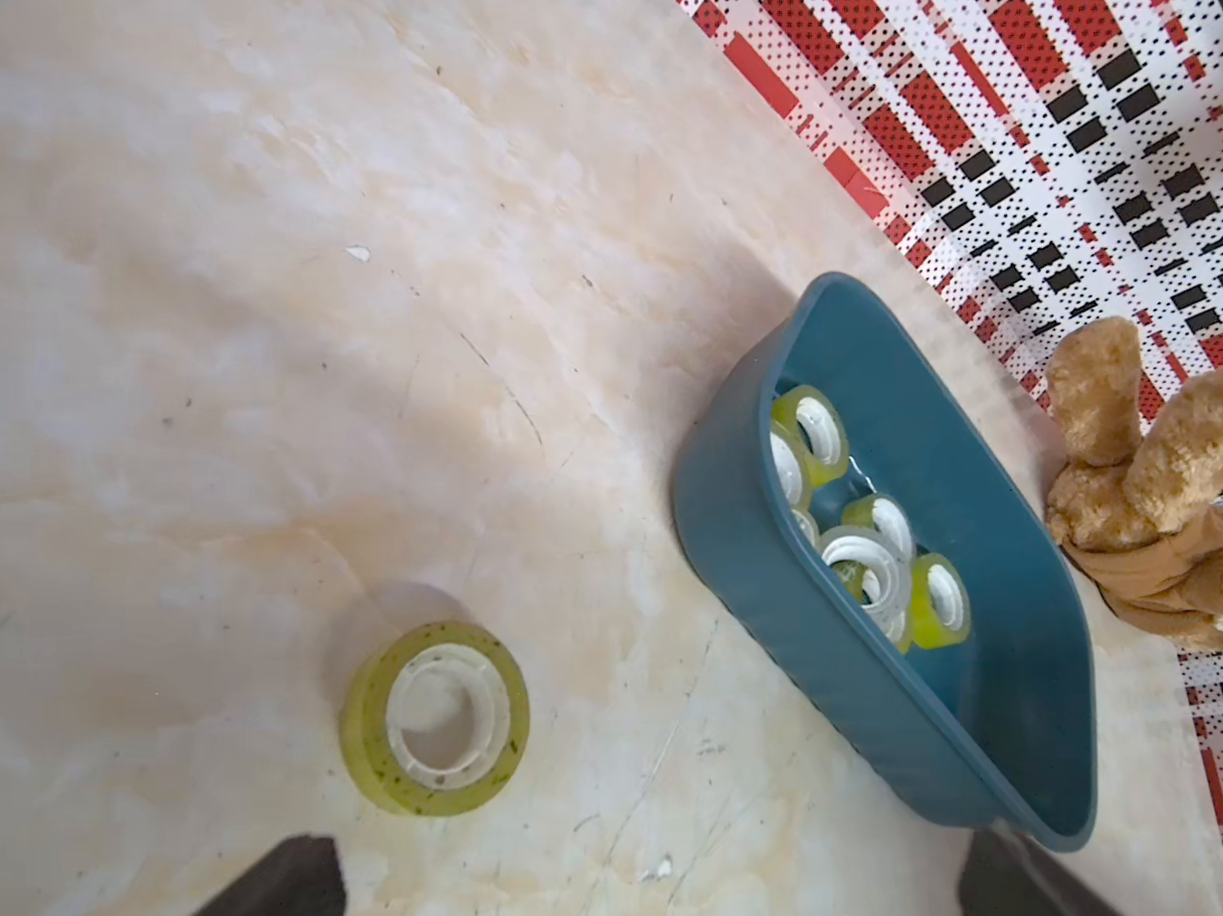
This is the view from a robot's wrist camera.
the tape roll at column 434, row 729 width, estimated:
5 cm
farther one between the yellowish roll at column 937, row 604 and the tape roll at column 434, row 729:
The yellowish roll
